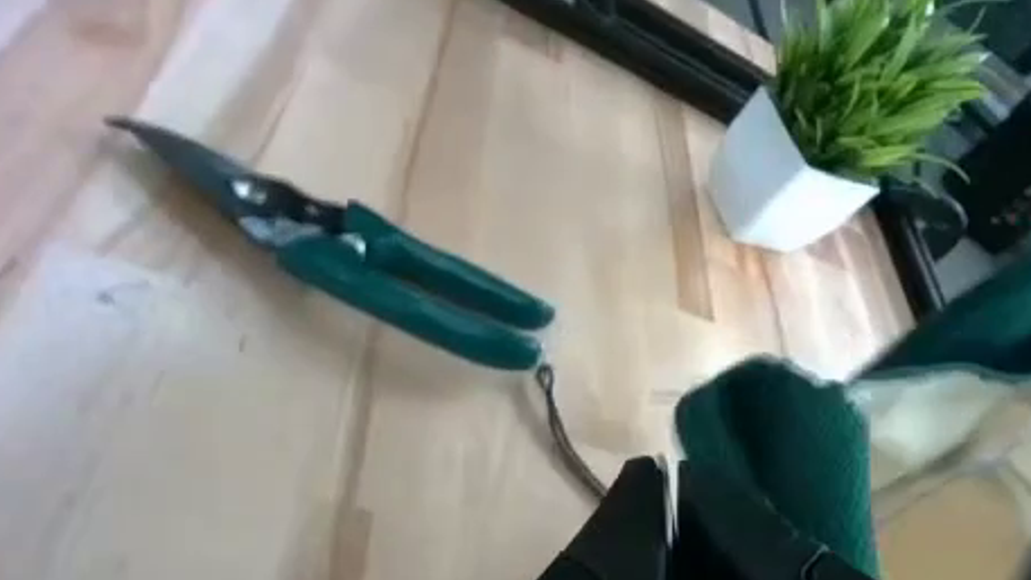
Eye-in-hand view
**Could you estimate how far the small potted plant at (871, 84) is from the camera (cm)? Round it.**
About 36 cm.

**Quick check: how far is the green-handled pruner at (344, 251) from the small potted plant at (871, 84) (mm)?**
About 261 mm.

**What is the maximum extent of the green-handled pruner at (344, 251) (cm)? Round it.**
About 15 cm.

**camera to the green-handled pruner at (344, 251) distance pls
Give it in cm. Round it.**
About 26 cm.

